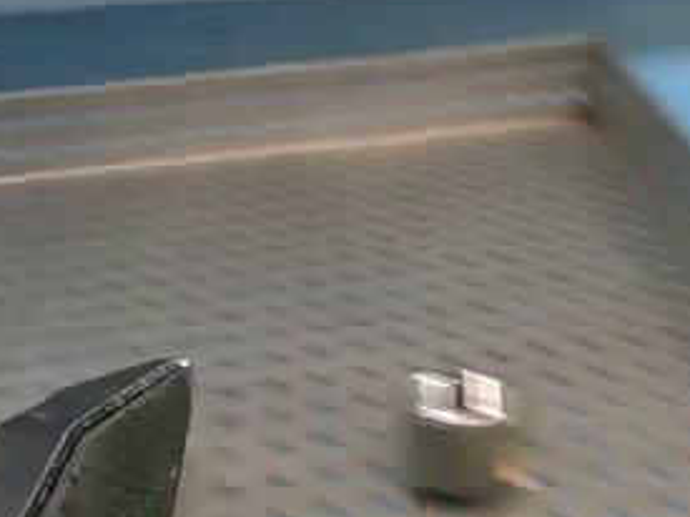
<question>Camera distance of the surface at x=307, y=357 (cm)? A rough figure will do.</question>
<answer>About 33 cm</answer>
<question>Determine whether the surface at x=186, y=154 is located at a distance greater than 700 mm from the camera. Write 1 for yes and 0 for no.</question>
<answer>0</answer>
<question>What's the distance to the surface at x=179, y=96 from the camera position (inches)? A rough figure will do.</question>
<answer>About 19 in</answer>
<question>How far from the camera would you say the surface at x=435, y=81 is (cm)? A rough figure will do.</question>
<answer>About 49 cm</answer>
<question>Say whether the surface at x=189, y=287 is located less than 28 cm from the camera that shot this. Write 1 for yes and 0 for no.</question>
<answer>0</answer>
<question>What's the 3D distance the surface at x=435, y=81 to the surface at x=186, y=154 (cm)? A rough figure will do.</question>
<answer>About 13 cm</answer>
